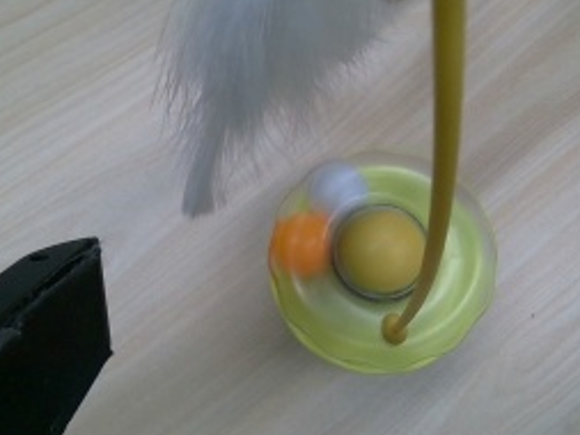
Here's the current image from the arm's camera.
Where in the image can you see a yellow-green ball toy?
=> (x=381, y=264)
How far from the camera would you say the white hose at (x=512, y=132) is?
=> white hose not found
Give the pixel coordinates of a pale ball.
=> (x=335, y=184)
